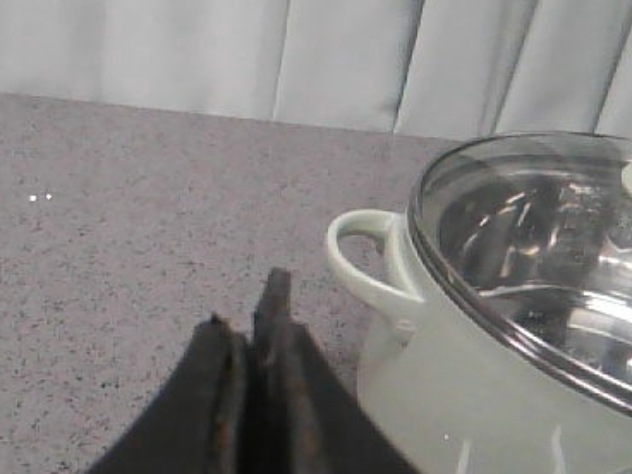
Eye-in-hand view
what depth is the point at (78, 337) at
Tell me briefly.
I'd say 481 millimetres.
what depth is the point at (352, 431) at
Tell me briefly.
I'd say 90 millimetres.
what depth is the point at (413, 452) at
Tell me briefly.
I'd say 368 millimetres.
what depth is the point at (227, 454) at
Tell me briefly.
I'd say 92 millimetres.
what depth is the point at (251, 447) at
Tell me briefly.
I'd say 109 millimetres.
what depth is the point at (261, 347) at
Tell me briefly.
I'd say 120 millimetres.
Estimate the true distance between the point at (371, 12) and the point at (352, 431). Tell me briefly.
It's about 678 millimetres.
